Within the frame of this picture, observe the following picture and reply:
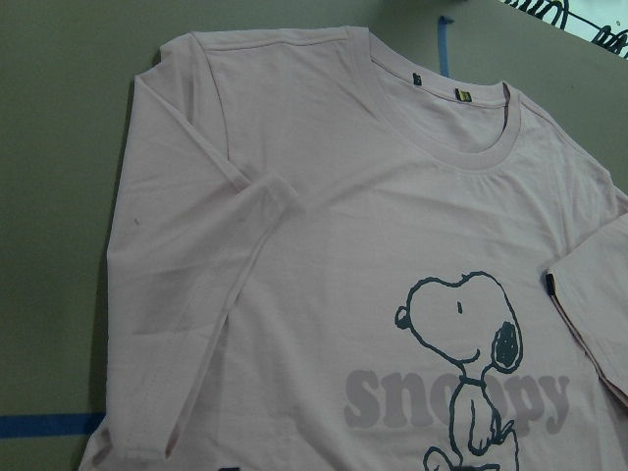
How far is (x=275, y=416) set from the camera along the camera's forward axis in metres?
0.268

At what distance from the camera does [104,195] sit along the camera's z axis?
0.853ft

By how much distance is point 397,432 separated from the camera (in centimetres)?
29.9

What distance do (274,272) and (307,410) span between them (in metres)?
0.087

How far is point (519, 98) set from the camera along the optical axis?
454 mm

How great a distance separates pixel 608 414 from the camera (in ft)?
1.281

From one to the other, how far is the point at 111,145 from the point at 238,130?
0.081m

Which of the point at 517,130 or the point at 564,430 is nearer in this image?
the point at 564,430

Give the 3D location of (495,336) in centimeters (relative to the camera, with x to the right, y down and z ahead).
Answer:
(14.2, 7.7, 35.8)

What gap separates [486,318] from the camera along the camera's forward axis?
1.177 feet

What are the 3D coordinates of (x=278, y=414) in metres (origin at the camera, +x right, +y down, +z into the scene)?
(-0.021, 0.104, 0.269)

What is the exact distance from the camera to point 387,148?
1.185 ft

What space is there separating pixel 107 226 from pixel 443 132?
0.914 feet

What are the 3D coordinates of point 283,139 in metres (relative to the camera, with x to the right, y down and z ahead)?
(-0.022, -0.069, 0.321)

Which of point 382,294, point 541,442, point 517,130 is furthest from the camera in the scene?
point 517,130

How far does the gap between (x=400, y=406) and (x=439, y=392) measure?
0.034 meters

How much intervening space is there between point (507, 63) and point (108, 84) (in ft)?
1.245

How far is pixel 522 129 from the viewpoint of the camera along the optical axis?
17.45 inches

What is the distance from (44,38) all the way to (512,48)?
425 mm

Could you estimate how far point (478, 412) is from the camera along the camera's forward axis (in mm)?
330

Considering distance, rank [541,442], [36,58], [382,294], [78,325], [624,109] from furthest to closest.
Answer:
[624,109]
[541,442]
[382,294]
[36,58]
[78,325]

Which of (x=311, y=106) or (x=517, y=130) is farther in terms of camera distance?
(x=517, y=130)

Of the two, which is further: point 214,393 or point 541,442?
point 541,442
